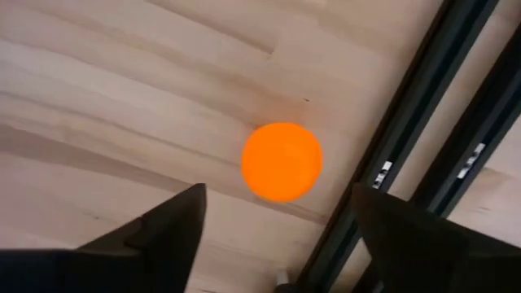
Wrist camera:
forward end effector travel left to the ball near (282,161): 5 cm
